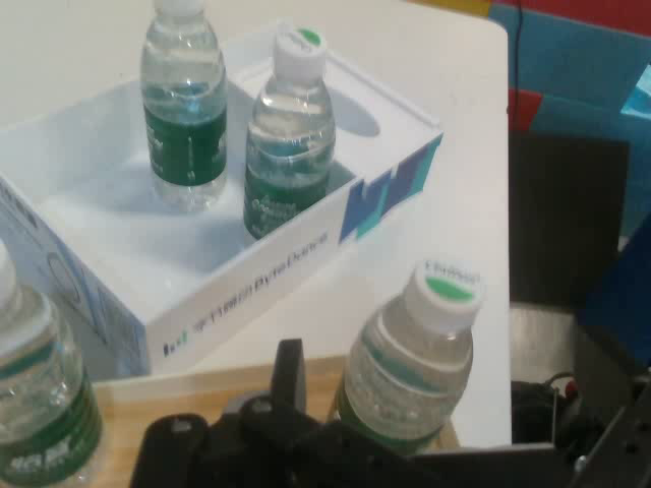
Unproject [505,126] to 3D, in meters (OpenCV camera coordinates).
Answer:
(0.191, -0.125, 0.663)

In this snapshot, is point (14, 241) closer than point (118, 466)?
No

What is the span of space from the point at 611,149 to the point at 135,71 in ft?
3.223

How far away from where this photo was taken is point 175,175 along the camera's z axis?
0.476 meters

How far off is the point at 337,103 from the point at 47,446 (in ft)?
1.164

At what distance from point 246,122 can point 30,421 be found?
0.314 m

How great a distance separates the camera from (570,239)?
1272 millimetres

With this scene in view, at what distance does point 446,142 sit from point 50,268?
39.1cm

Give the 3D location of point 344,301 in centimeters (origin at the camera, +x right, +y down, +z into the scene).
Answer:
(1.4, 4.6, 48.0)

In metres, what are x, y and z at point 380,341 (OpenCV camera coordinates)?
(0.026, 0.047, 0.292)

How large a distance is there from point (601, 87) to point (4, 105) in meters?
1.020

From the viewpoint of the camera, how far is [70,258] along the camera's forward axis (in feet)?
1.271

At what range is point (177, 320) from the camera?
1.231 feet

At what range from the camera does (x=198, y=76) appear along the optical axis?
420 millimetres

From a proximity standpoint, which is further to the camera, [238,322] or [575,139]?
[575,139]

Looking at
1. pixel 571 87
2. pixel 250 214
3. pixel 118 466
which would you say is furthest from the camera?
pixel 571 87

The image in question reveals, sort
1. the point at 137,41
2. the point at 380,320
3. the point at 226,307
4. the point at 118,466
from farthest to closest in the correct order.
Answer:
the point at 137,41 → the point at 226,307 → the point at 118,466 → the point at 380,320

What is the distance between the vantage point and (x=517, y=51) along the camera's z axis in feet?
3.705

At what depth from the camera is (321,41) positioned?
36.3cm

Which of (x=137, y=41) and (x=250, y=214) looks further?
(x=137, y=41)

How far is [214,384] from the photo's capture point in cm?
41.1

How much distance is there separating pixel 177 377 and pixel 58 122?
8.50 inches

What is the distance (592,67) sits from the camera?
1.135 metres
